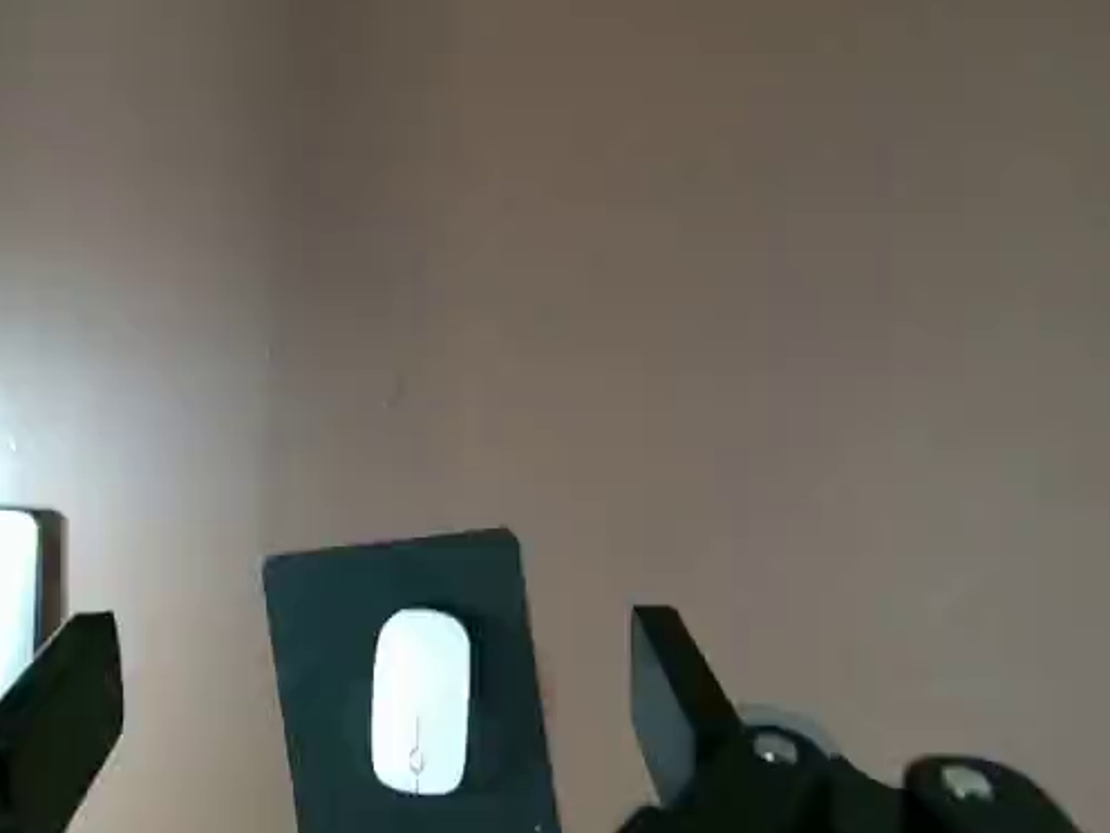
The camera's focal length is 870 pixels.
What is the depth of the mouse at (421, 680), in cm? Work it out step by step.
Actual size ~ 11.3 cm
Endpoints: (416, 794), (425, 610)
Size in pixels = sqrt((425 - 416)**2 + (794 - 610)**2) = 184 px
Distance = focal length * actual size / size in pixels = 870 * 11.3 / 184 = 53.4 cm
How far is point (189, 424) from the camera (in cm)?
56.1
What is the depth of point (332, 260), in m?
0.55
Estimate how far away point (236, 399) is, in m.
0.56
